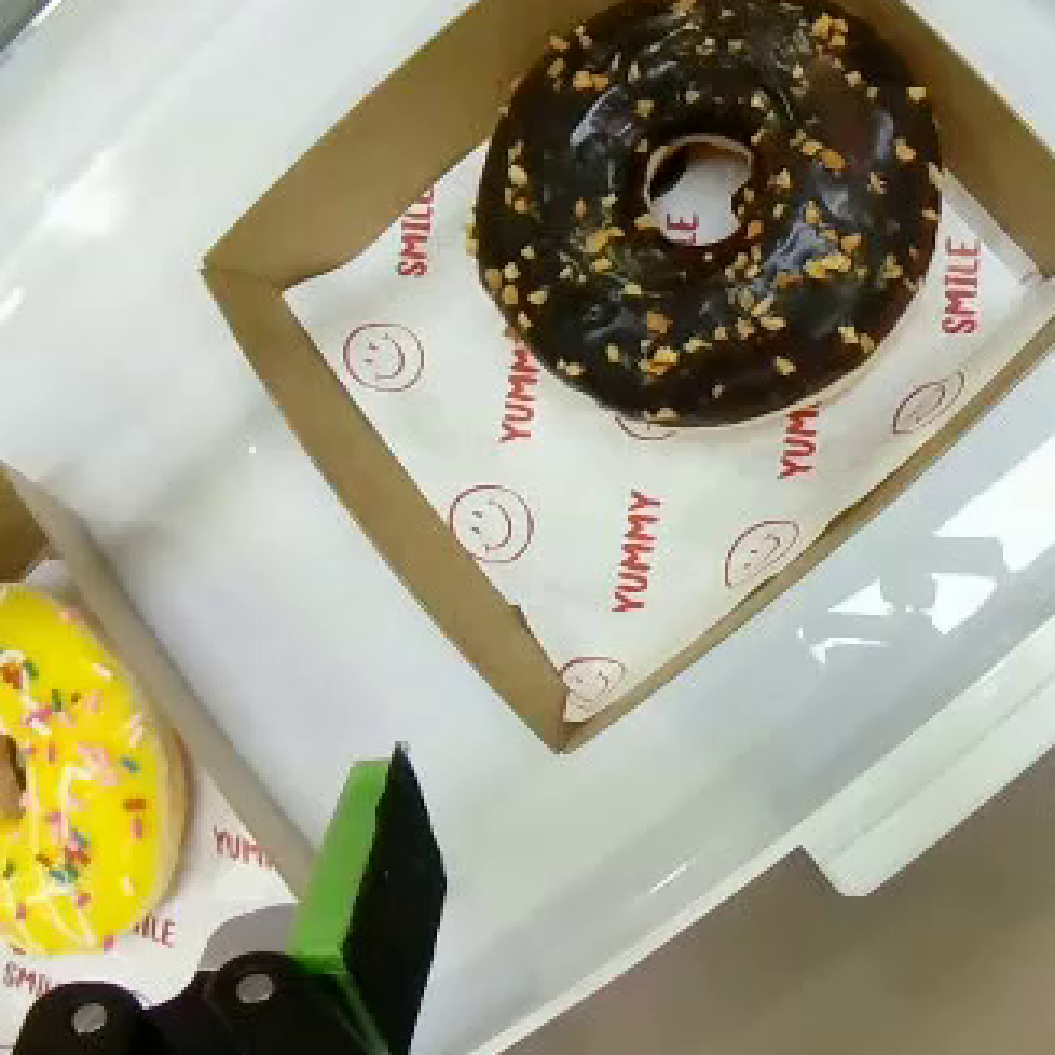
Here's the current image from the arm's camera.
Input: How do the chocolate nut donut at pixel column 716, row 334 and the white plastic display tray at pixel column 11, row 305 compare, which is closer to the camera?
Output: chocolate nut donut
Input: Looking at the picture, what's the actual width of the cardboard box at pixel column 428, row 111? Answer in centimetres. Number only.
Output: 15.3
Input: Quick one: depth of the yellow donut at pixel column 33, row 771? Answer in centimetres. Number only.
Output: 22.4
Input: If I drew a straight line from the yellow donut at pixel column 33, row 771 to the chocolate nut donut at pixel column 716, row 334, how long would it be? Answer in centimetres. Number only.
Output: 18.2
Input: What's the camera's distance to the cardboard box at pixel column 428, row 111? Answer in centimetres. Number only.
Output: 24.7
